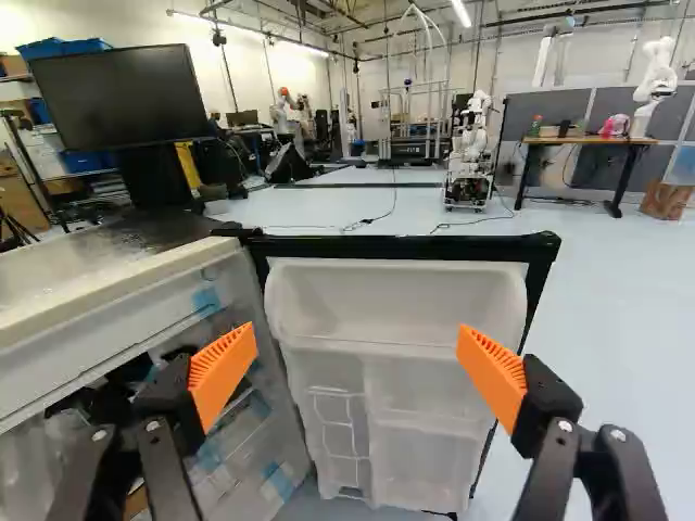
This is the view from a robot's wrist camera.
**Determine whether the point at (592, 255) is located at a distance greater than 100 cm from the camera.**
Yep.

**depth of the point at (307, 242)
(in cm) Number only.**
40.3

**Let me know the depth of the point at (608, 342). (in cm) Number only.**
122.3

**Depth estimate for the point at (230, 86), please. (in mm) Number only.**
5320

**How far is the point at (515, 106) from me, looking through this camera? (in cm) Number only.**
284.2

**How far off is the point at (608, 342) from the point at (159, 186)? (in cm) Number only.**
445.6

